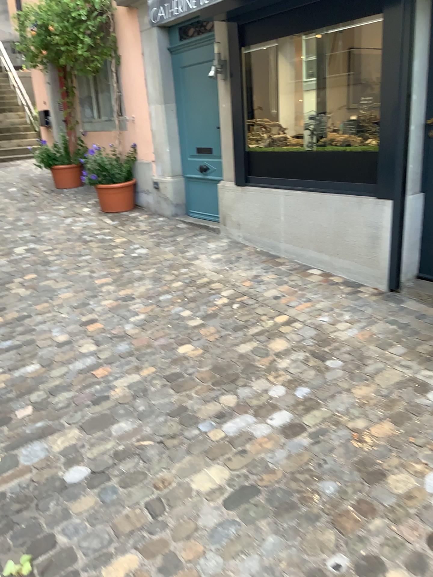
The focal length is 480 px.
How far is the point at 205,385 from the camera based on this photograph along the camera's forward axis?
8.22ft

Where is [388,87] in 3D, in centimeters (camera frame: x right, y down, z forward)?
(111, -126, 312)

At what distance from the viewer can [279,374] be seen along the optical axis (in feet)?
8.44

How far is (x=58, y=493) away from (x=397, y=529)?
125 cm

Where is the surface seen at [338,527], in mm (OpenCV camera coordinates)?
(423, 845, 1659)

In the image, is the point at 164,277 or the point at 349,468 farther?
the point at 164,277

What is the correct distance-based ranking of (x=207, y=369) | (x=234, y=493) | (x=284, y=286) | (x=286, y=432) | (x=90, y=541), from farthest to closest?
(x=284, y=286) > (x=207, y=369) > (x=286, y=432) > (x=234, y=493) > (x=90, y=541)

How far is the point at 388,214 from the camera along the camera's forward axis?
130 inches

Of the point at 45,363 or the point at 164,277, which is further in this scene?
the point at 164,277

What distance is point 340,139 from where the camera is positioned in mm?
3762

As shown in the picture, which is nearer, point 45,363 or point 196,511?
point 196,511

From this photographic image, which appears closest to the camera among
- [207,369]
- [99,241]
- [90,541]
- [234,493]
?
[90,541]

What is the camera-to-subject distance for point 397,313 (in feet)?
10.4

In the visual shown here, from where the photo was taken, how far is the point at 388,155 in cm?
324

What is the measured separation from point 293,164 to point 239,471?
2791 millimetres

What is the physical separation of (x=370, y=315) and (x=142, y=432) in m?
1.72

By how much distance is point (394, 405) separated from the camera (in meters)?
2.27

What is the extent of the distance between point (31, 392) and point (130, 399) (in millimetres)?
552

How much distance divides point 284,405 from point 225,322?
930 millimetres

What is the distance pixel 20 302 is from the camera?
143 inches

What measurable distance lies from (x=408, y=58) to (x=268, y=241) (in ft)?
6.03

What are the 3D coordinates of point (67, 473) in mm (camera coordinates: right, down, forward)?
(-606, 784, 1974)

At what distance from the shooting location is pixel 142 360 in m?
2.76
